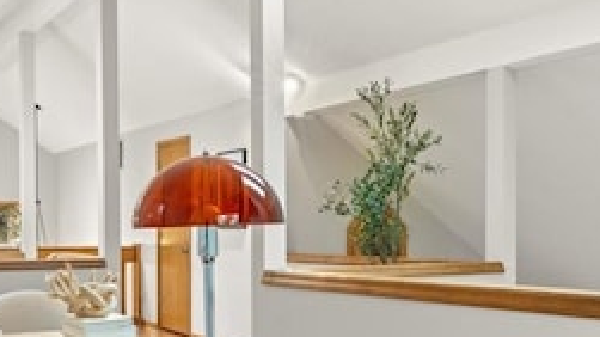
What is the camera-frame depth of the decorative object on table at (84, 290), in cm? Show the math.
Opposite edges: (48, 291), (119, 291)
Physical size across the line of sight ~ 18.8 cm
Apparent size = 119 - 48 = 71 px
Focal length ~ 800 px
Distance from the camera = focal length * physical size / apparent size = 800 * 18.8 / 71 = 211.8 cm
